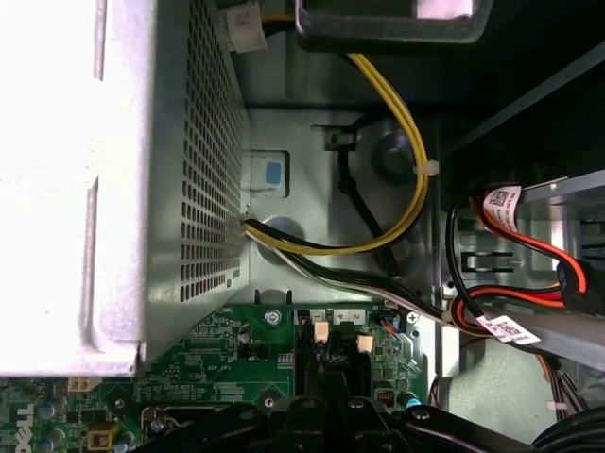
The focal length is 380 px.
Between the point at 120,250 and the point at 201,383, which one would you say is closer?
the point at 120,250

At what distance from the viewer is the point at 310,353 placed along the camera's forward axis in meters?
0.19

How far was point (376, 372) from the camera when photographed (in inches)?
7.63

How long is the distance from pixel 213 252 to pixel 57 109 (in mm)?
58

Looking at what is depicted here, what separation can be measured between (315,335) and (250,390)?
0.04 metres

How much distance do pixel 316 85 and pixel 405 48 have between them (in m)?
0.13

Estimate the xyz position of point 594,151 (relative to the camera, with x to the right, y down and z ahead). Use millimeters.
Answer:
(87, -24, 111)

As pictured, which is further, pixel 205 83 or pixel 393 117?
pixel 393 117

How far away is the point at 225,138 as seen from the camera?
126mm

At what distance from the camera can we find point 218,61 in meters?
0.11

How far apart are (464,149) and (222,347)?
0.527 ft

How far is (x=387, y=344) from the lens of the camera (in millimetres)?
196

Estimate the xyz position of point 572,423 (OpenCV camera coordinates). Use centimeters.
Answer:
(10.8, 7.7, 14.8)

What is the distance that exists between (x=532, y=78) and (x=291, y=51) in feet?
0.35

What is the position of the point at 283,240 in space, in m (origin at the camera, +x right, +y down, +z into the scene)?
(-0.009, 0.004, 0.177)

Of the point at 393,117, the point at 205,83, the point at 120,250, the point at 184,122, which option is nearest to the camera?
the point at 120,250

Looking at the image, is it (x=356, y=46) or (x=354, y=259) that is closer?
(x=356, y=46)

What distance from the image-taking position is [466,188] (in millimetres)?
148

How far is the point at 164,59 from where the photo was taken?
6.1 cm

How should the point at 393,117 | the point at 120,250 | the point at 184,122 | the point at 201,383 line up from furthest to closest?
the point at 393,117 > the point at 201,383 > the point at 184,122 > the point at 120,250

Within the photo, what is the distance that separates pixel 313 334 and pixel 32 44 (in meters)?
0.16

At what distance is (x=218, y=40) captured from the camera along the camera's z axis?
110 millimetres

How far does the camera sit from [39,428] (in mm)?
186
